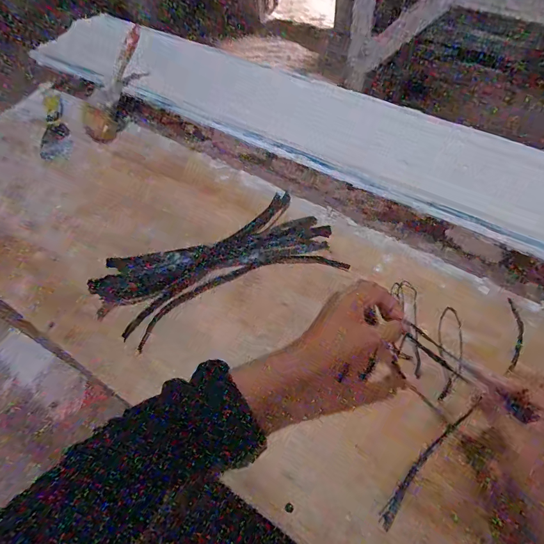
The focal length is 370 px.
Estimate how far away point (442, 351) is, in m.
0.419
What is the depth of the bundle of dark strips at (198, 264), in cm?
49.1
